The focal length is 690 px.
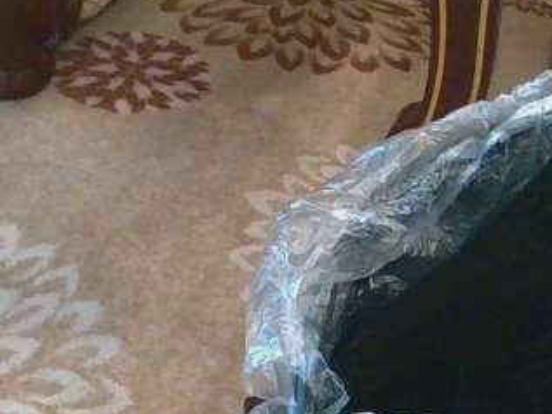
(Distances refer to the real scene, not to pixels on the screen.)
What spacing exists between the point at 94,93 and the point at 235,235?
0.323 m

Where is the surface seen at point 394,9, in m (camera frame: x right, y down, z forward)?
(0.206, -0.341, 1.226)

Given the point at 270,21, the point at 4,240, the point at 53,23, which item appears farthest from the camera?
the point at 270,21

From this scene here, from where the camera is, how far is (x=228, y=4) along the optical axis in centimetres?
116.9

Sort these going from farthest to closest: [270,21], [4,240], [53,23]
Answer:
1. [270,21]
2. [53,23]
3. [4,240]

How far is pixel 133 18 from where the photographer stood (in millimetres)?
1093

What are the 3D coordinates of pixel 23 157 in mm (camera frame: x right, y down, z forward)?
(-296, -58, 806)

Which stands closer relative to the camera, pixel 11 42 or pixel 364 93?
pixel 11 42

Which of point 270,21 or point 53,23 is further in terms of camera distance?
point 270,21

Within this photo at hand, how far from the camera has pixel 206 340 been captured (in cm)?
63.7

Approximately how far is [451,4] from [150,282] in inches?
16.74

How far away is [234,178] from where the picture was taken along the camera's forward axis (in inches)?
32.37

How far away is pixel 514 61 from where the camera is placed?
3.703 feet

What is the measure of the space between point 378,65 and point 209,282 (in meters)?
0.526

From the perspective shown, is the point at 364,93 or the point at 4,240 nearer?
the point at 4,240

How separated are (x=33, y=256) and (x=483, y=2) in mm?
528

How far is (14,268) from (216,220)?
0.219 m

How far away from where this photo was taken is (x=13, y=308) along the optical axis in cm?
63.6

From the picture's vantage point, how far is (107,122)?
87.8cm

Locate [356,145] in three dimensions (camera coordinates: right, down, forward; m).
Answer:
(0.104, -0.079, 0.904)

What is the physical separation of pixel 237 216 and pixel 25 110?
12.76 inches

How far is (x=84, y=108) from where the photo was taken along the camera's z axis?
895 millimetres

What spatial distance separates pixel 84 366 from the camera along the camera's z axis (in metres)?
0.599
